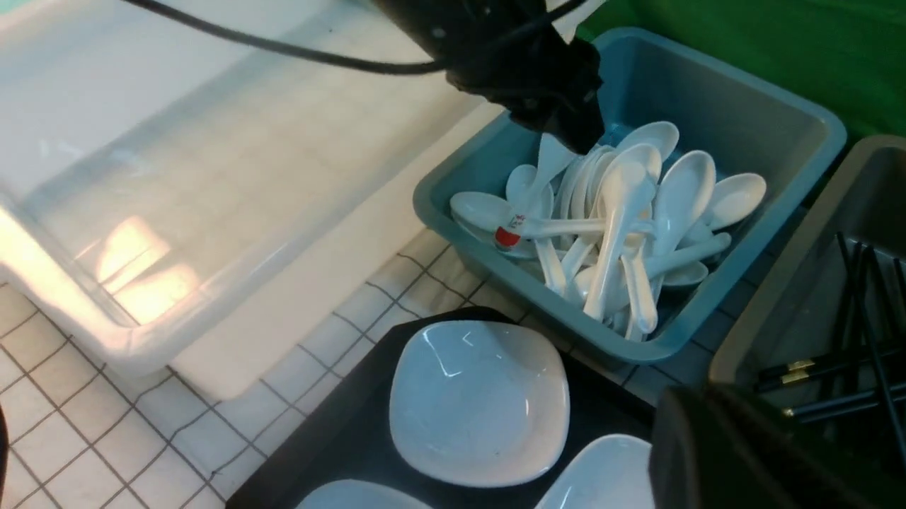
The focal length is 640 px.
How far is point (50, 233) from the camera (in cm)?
59.7
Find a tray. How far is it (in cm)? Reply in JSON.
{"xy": [337, 447], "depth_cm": 45.3}
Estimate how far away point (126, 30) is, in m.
0.621
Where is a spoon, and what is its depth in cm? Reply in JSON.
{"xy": [520, 179], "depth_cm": 55.7}
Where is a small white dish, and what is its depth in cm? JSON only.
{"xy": [479, 393], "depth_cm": 48.1}
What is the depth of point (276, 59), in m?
0.741
